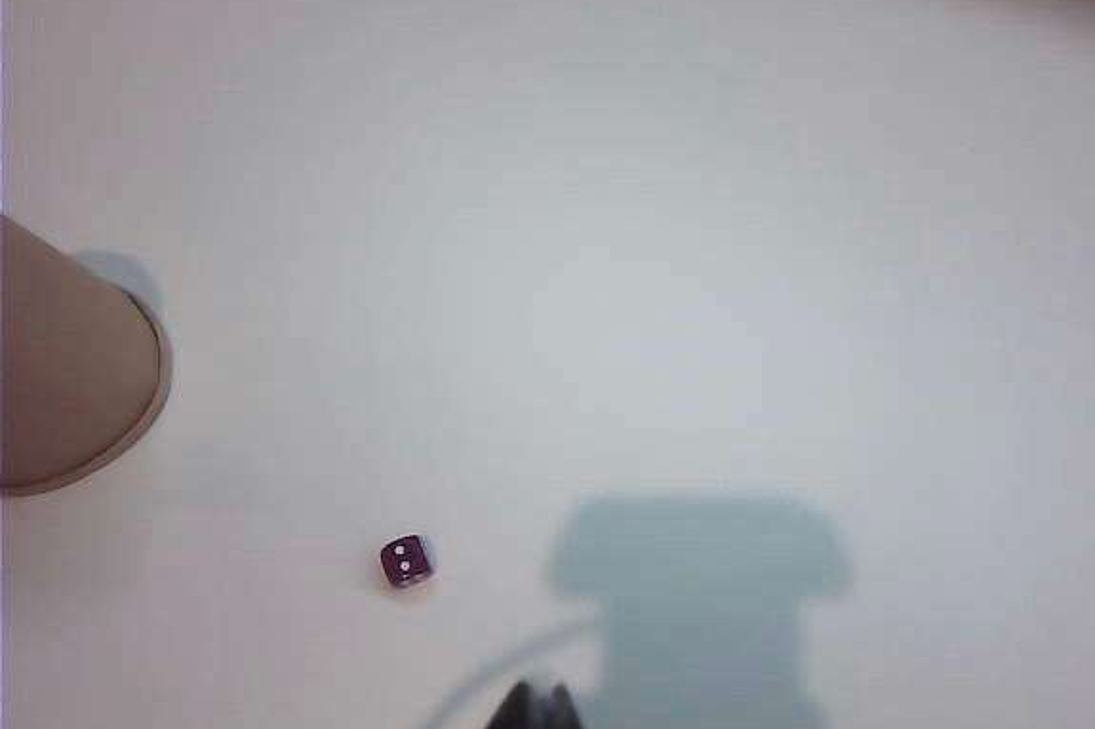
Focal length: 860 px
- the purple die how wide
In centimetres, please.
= 1.3
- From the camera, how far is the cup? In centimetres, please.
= 24.5
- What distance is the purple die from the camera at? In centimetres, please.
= 25.5
